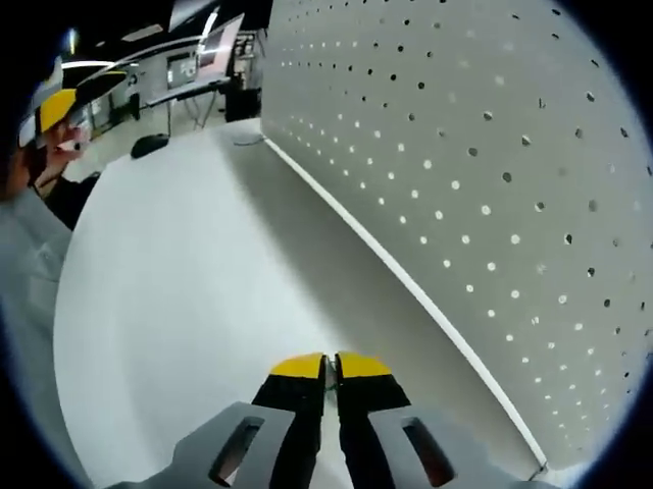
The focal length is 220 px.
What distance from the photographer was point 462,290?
136 millimetres

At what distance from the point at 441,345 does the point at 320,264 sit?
0.125 meters

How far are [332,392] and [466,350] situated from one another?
0.116m

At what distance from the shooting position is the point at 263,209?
0.731 feet

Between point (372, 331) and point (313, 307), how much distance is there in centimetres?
4.8

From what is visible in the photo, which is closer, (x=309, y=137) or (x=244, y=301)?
(x=244, y=301)

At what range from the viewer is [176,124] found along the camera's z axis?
1886 millimetres

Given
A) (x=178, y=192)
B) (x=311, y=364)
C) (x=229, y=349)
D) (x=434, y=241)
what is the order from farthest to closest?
1. (x=178, y=192)
2. (x=434, y=241)
3. (x=229, y=349)
4. (x=311, y=364)

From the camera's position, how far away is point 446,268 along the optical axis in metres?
0.144

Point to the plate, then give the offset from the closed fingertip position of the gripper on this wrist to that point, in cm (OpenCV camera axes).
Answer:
(490, 183), offset (8.2, -9.5, -3.2)

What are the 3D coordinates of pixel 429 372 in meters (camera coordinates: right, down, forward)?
(0.075, 0.092, 0.133)

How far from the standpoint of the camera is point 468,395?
0.118 metres

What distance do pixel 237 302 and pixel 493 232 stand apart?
0.182m

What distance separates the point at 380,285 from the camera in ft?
0.592

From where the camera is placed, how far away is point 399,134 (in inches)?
5.35

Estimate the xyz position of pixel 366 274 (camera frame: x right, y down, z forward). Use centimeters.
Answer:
(3.2, 2.0, 18.6)

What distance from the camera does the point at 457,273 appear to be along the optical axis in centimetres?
13.6

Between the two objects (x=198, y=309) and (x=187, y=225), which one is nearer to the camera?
(x=198, y=309)
